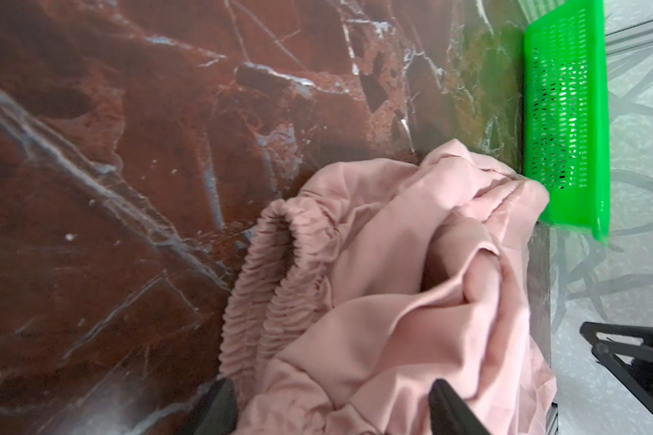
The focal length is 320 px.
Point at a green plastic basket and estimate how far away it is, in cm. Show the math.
Location: (565, 108)
Opposite edges: (565, 2), (567, 226)
Span in pixels = sqrt((567 - 565)^2 + (226 - 2)^2) = 224 px
Physical span ≈ 31.5 cm
Distance = focal length * physical span / span in pixels = 320 * 31.5 / 224 = 45.0 cm
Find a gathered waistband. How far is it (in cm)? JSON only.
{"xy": [278, 279], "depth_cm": 14.5}
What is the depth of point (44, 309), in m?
0.092
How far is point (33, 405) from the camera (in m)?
0.090
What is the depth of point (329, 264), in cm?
15.0
